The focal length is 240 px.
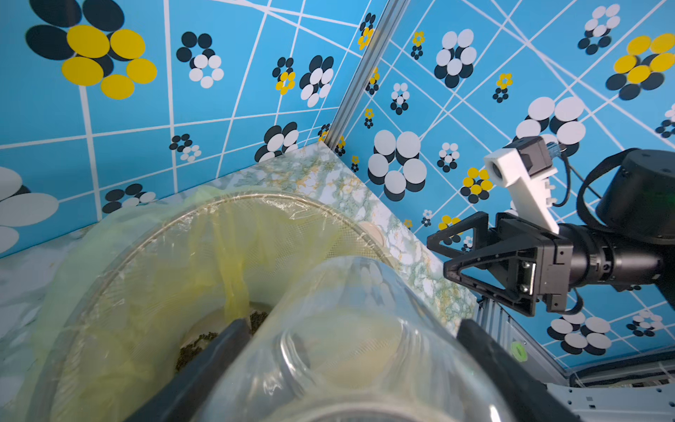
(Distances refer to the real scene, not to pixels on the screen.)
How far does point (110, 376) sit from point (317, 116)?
25.93 inches

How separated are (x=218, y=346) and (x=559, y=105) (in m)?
0.707

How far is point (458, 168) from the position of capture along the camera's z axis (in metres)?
0.659

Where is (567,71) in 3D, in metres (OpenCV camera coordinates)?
(0.477, -0.271, 0.452)

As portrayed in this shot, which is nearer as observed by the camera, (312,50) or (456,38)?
(312,50)

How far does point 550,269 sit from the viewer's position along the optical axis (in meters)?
0.196

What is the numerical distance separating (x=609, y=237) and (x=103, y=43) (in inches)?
22.31

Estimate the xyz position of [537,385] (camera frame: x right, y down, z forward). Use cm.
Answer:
(5.5, 4.5, 6.5)

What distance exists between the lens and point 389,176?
31.50 inches

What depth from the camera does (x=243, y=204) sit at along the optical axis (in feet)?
0.825

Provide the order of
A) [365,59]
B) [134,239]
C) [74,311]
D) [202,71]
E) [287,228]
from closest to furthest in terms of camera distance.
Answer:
1. [74,311]
2. [134,239]
3. [287,228]
4. [202,71]
5. [365,59]

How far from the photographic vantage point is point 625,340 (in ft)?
1.881

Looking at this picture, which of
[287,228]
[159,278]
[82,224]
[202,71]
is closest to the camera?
[159,278]

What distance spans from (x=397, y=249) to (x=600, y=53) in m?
0.591

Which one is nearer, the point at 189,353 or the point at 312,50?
the point at 189,353

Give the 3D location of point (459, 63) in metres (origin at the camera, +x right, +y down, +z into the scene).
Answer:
(0.304, -0.343, 0.557)

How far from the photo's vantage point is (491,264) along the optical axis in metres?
0.235

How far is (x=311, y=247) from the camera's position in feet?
1.059

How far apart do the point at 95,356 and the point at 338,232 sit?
215 millimetres

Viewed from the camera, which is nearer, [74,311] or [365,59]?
[74,311]

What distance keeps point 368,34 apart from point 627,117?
57.9 cm

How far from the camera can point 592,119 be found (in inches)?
18.08

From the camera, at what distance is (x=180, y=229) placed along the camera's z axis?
8.30 inches
